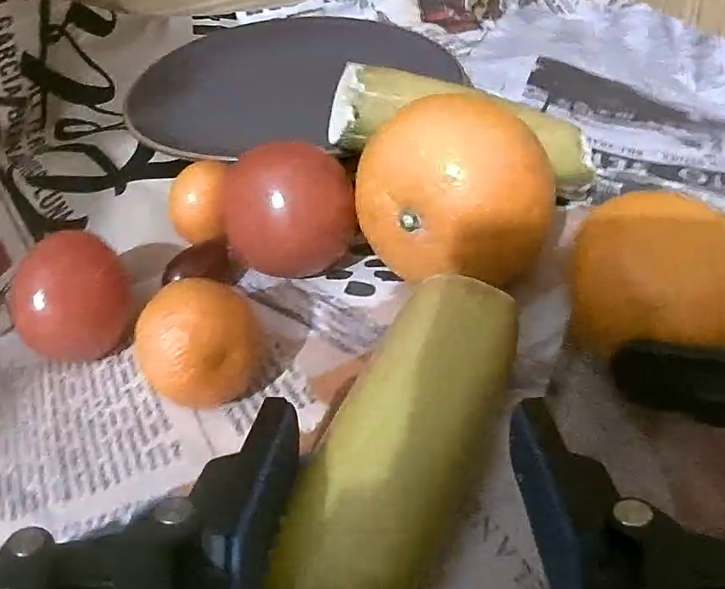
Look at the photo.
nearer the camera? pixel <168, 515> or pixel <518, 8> pixel <168, 515>
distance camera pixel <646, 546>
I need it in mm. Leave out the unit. 63
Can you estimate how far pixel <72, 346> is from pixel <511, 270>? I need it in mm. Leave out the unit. 145
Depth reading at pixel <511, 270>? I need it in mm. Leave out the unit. 161
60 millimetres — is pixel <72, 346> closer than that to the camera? no
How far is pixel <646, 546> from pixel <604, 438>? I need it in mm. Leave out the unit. 78
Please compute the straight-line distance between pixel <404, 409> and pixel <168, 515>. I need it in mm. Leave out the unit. 57
